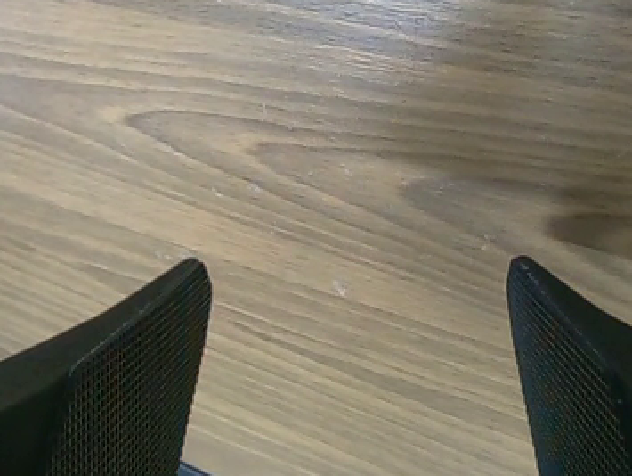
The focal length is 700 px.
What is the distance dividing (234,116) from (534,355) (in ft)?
0.339

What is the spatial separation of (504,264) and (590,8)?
0.068m

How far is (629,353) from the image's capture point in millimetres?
89

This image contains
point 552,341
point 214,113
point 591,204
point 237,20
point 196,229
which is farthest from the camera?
point 196,229

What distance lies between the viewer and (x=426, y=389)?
0.212 metres

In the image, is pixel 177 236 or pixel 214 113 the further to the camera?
pixel 177 236

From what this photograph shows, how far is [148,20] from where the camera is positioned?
0.182 metres

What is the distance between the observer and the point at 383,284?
0.195 m

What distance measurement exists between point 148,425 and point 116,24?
0.117 metres

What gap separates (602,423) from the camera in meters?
0.083

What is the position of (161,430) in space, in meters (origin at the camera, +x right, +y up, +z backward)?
(-0.025, -0.032, -0.122)

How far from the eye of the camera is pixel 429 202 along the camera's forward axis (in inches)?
6.66

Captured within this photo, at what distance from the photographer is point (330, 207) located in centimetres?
18.8

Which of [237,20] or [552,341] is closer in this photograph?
[552,341]

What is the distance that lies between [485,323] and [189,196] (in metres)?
0.096

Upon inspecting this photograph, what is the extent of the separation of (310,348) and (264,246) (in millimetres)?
40

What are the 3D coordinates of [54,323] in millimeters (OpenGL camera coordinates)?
(-114, -37, -322)

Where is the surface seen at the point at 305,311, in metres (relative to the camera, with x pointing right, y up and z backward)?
(-0.003, -0.022, -0.221)

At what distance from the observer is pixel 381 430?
0.780ft

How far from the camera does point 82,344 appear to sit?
0.103 metres

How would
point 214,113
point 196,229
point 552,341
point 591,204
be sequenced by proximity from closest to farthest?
point 552,341, point 591,204, point 214,113, point 196,229

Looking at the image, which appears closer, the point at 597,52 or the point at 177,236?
the point at 597,52

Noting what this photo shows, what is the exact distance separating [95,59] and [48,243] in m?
0.102
